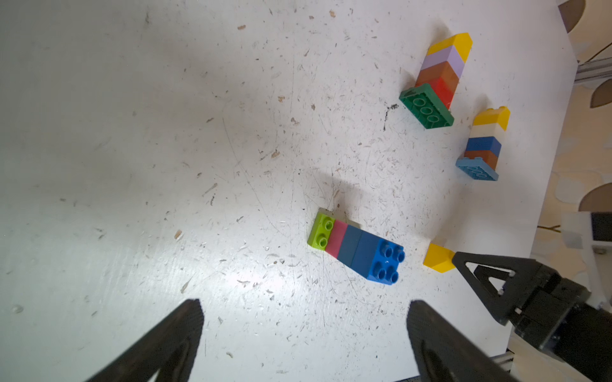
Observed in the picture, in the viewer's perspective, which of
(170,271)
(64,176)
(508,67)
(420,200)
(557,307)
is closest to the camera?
(64,176)

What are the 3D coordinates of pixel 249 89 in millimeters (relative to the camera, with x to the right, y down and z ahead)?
(-43, -75, 167)

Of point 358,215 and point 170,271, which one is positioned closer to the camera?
point 170,271

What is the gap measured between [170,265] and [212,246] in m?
0.029

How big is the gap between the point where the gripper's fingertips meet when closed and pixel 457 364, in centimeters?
5.5

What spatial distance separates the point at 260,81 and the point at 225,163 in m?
0.067

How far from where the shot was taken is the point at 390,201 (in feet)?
0.852

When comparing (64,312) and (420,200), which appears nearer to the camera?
(64,312)

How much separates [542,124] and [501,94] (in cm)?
22.2

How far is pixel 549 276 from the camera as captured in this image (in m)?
0.198

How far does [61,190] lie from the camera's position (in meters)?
0.124

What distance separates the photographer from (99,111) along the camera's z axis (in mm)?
128

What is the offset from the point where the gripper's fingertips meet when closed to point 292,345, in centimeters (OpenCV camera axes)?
(-1.3, 9.5, 11.9)

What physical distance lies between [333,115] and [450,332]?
17.8 cm

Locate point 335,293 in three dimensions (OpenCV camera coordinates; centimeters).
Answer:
(3.4, 10.5, 23.5)

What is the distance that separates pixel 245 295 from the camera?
0.185 meters

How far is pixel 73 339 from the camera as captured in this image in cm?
13.4

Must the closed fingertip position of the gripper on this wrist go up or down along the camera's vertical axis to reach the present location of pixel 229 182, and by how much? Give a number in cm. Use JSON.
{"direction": "up", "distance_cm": 5.7}

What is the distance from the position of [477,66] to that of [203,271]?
1.433 ft

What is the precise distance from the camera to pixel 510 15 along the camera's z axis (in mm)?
347

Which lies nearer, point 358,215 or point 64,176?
point 64,176

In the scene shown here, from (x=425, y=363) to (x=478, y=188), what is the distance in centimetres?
37.9

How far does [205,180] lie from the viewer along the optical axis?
160mm

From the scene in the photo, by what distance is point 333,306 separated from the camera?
0.235m

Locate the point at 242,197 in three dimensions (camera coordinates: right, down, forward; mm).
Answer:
(-51, 4, 174)

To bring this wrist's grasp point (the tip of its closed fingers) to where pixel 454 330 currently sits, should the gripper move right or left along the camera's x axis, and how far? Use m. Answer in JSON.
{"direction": "right", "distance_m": 0.052}

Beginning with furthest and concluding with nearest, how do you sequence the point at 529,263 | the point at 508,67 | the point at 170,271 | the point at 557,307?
the point at 508,67, the point at 529,263, the point at 557,307, the point at 170,271
